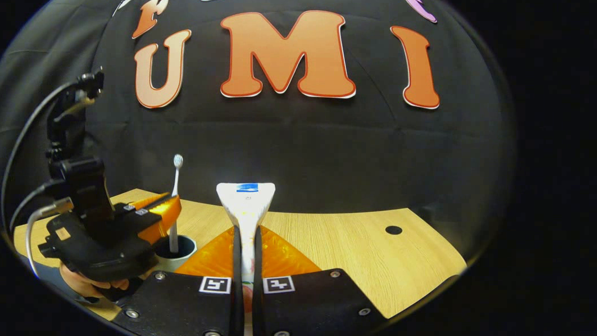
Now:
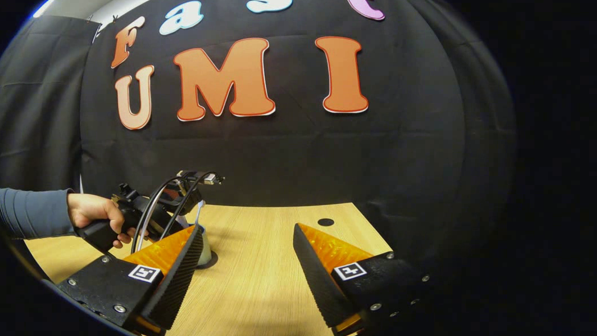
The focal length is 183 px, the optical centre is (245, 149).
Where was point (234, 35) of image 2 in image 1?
[300, 6]
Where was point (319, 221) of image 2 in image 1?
[387, 229]
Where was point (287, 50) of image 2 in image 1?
[363, 31]
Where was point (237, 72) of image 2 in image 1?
[308, 42]
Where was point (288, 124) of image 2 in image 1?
[366, 113]
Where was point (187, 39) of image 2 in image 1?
[236, 6]
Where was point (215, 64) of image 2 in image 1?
[280, 31]
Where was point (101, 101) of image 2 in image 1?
[114, 75]
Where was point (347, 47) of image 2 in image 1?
[418, 40]
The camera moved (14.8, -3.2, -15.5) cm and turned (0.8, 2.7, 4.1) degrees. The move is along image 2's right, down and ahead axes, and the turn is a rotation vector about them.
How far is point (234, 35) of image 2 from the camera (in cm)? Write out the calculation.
In image 1: (300, 6)
Lens distortion: too large to triangulate
Depth by eye: about 51.7 cm
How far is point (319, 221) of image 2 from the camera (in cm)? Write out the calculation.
In image 1: (387, 229)
Lens distortion: too large to triangulate
Depth by eye: about 49.1 cm
